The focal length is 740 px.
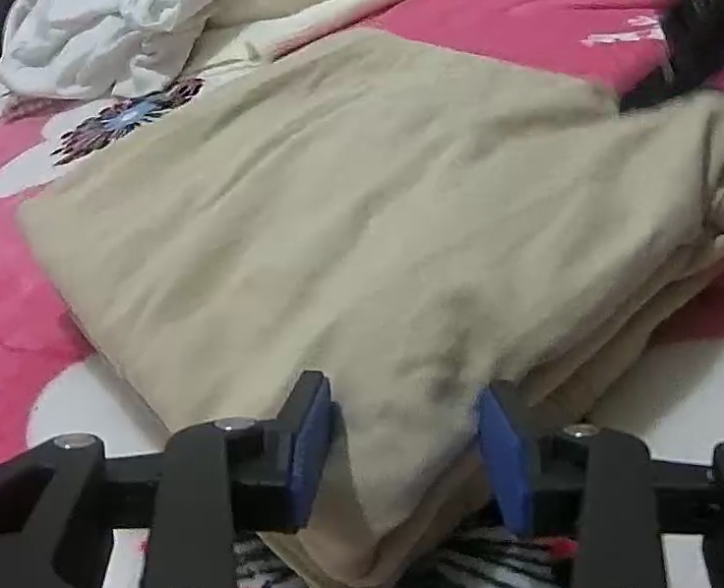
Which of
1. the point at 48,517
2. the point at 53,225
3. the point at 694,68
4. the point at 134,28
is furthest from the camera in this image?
the point at 134,28

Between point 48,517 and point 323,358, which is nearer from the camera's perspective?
point 48,517

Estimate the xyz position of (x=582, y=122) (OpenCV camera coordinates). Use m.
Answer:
(0.079, -0.061, 0.251)

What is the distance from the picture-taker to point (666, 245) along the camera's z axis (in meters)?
0.18

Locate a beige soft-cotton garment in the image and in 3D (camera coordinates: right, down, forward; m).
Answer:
[400,193], at (0.012, -0.032, 0.234)

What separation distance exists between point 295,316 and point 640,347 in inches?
3.73

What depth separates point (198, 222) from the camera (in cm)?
25.2

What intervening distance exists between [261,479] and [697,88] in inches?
7.87

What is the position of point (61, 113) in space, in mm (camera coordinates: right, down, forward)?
(-268, -154, 599)

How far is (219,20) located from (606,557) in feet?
1.90

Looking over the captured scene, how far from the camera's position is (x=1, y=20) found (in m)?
1.98

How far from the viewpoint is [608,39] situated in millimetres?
385

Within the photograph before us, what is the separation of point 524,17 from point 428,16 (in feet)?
0.29

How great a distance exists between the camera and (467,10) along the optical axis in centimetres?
51.4

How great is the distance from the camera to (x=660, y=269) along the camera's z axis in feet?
0.61

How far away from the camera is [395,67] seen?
0.34 metres

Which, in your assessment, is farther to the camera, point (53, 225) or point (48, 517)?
point (53, 225)

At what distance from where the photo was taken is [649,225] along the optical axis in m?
0.18
